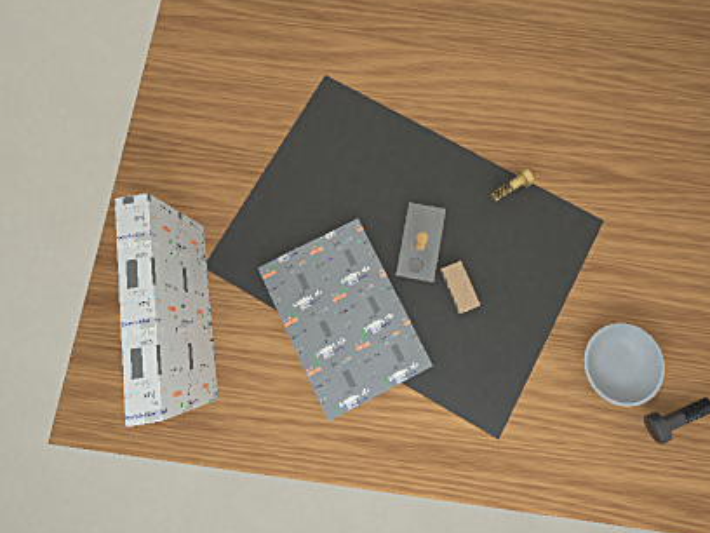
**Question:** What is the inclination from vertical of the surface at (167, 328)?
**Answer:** 0 degrees.

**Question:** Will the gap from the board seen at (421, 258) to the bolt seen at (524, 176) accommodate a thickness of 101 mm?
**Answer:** No.

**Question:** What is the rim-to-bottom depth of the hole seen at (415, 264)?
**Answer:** 6 mm.

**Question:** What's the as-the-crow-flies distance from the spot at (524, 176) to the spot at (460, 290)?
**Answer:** 148 mm.

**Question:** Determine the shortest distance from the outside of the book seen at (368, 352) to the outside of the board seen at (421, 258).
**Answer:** 9 mm.

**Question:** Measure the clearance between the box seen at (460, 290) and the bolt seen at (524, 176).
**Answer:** 80 mm.

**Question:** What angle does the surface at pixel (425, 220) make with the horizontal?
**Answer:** 0 degrees.

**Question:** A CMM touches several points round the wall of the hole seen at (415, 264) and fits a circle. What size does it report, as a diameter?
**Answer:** 18 mm.

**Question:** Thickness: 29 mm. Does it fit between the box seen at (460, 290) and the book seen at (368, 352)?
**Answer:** Yes.

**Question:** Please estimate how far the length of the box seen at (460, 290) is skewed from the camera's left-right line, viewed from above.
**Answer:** 68 degrees.

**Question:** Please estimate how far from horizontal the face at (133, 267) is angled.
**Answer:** 0 degrees.

